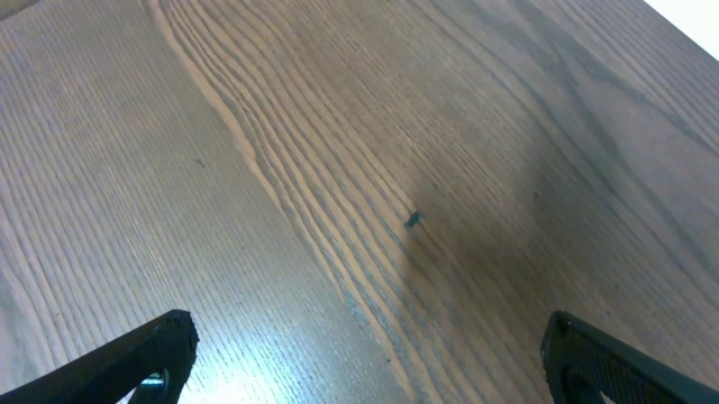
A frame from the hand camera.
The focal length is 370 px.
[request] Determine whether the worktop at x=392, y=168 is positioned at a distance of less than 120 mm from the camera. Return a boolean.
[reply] False
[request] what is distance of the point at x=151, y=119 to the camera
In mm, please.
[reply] 297 mm.
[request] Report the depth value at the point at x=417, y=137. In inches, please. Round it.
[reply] 11 in.
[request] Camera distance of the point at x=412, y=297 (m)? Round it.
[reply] 0.25 m.
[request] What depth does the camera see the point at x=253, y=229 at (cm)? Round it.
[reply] 27 cm.
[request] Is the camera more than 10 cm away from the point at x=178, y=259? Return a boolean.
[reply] True
